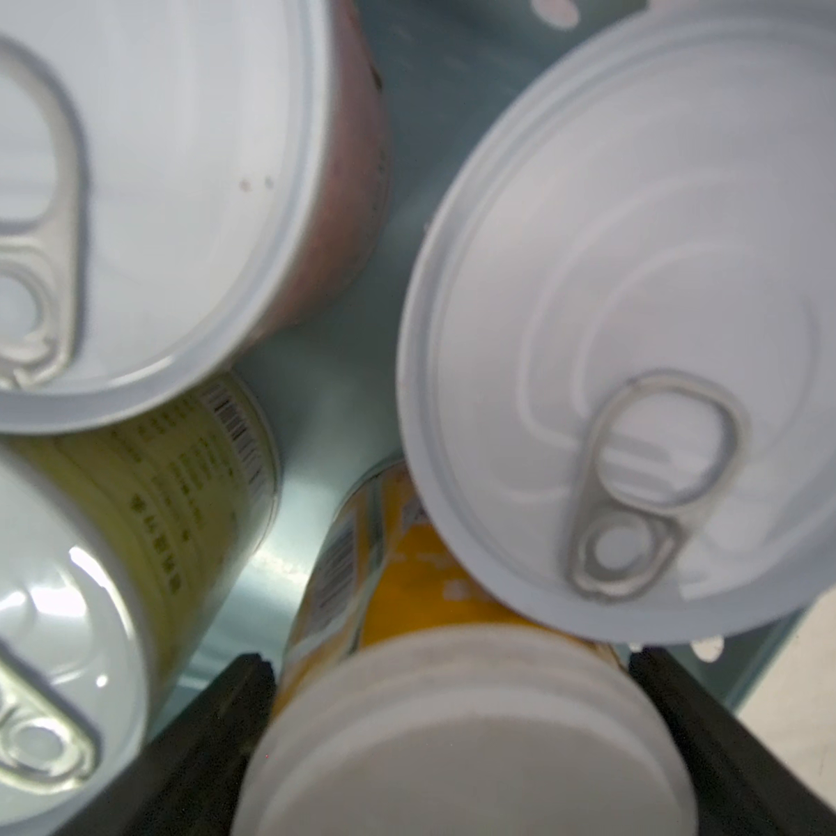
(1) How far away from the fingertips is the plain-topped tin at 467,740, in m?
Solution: 0.043 metres
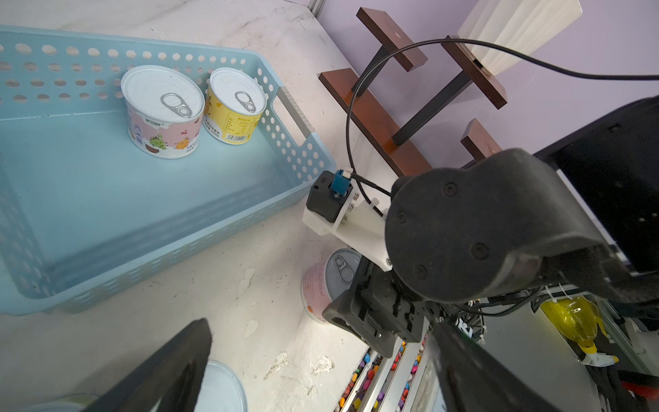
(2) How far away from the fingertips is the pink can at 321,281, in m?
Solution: 0.168 metres
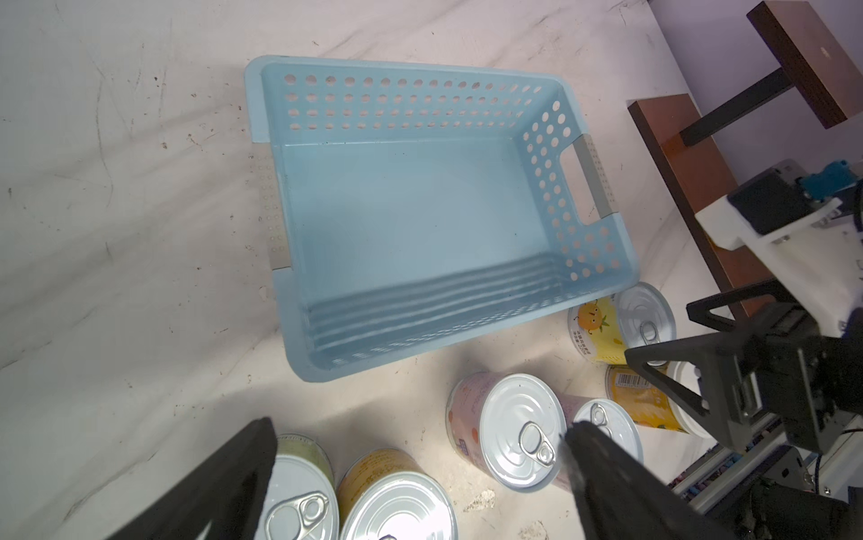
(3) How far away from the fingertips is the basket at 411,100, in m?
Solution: 0.267 metres
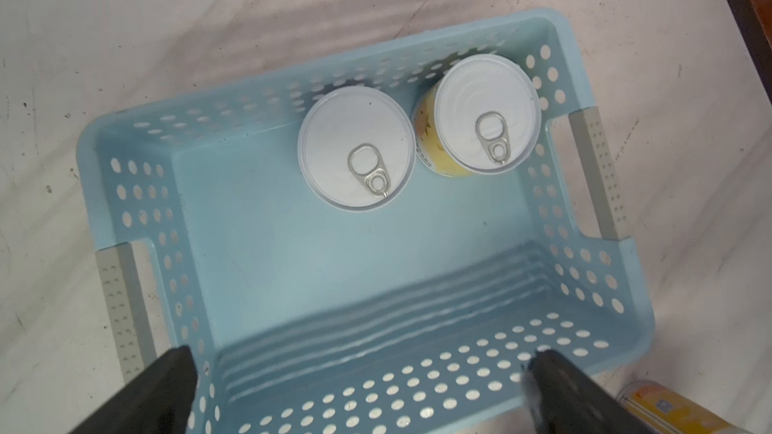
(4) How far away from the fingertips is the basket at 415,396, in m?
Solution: 0.153 metres
